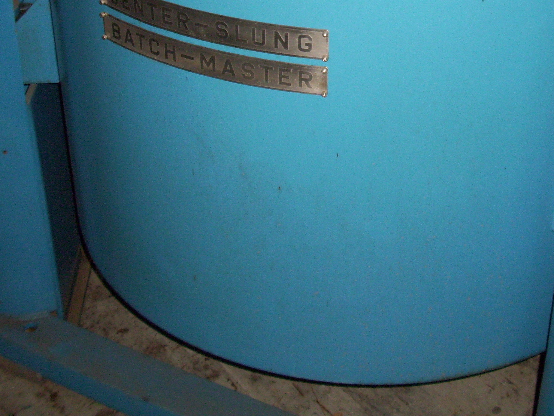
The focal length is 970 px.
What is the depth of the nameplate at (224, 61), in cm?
136.1
